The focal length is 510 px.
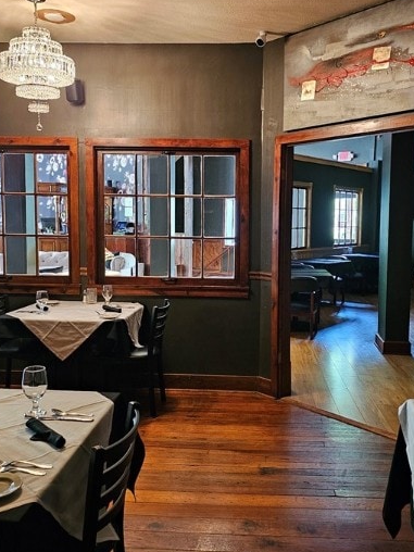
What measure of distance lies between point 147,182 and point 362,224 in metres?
8.65

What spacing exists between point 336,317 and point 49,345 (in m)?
5.53

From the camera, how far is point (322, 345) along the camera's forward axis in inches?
250

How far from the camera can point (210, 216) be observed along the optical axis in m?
4.53

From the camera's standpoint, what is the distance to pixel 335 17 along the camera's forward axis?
3690 mm

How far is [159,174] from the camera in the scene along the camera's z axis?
179 inches

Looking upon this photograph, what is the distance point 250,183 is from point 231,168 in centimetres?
23

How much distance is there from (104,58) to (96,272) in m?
1.86

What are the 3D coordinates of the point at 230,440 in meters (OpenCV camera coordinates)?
(0.16, 1.11, 3.47)

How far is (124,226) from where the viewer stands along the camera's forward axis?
15.0 ft

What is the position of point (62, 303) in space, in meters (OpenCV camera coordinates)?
(-1.21, 0.23, 4.32)

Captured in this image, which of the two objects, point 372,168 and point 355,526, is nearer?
point 355,526

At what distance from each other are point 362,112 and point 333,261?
632cm

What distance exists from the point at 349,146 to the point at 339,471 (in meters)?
9.72

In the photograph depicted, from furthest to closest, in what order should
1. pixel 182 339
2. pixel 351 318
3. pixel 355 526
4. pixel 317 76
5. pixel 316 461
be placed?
pixel 351 318, pixel 182 339, pixel 317 76, pixel 316 461, pixel 355 526

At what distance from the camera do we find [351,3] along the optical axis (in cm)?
346

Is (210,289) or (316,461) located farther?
(210,289)

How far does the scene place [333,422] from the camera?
381cm

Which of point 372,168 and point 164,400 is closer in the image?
point 164,400

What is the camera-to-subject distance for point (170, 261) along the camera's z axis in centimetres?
458

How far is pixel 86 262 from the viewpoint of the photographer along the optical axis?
4537mm

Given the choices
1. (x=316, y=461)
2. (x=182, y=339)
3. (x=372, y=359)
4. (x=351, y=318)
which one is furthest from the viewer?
(x=351, y=318)

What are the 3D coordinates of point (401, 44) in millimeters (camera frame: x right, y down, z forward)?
(1303, -1555, 3325)
